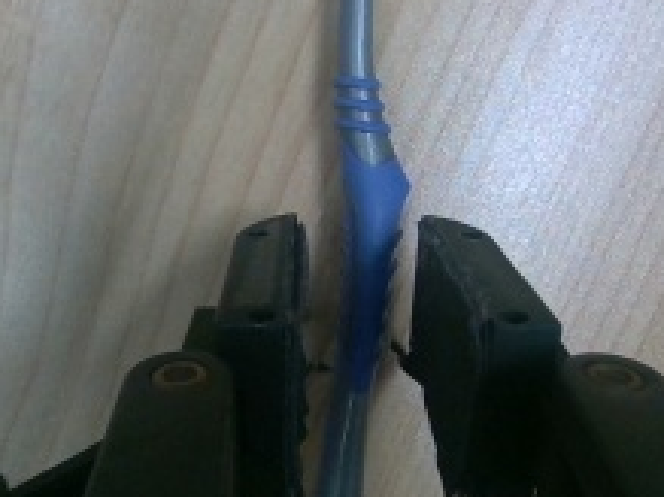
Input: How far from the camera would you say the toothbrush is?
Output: 0.107 m
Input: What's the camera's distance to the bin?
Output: I'd need a view that shows the bin, and this one doesn't.
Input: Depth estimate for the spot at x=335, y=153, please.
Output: 0.115 m
